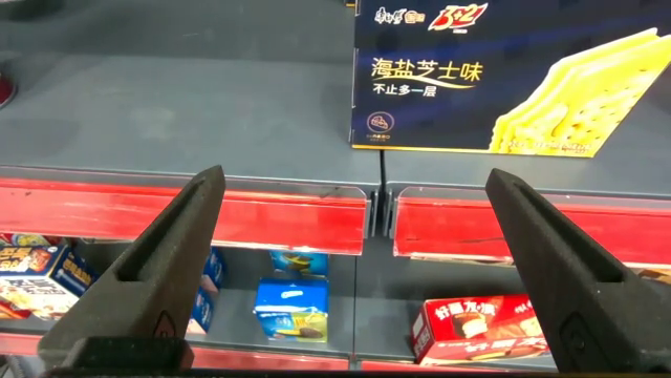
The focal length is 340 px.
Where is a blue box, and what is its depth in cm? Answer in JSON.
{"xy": [291, 299], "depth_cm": 44.9}
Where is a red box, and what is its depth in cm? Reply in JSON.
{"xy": [476, 329], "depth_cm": 44.5}
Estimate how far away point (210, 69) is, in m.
0.294
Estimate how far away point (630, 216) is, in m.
0.206
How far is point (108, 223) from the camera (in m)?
0.230
